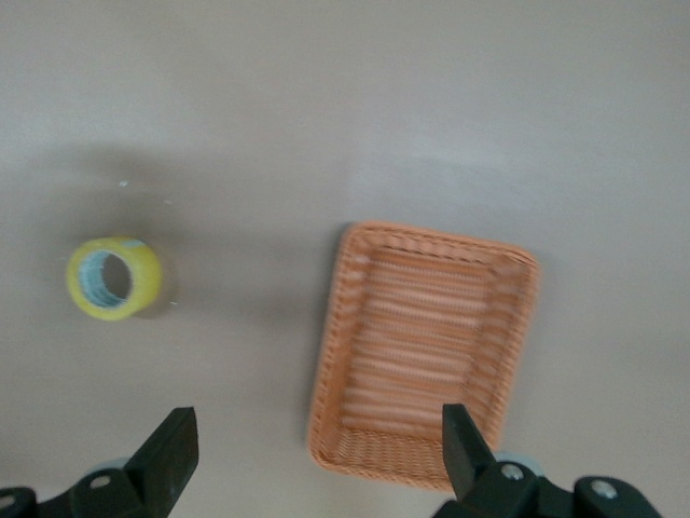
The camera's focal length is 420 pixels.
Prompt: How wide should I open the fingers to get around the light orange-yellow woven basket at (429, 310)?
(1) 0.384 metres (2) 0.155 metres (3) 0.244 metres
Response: (3)

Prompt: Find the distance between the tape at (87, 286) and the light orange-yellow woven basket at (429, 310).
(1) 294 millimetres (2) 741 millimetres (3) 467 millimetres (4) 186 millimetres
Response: (3)

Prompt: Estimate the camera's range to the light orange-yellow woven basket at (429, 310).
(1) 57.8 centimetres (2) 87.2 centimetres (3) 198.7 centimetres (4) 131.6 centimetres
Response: (1)

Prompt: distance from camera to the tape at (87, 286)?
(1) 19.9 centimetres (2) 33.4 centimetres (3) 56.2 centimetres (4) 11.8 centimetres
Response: (3)

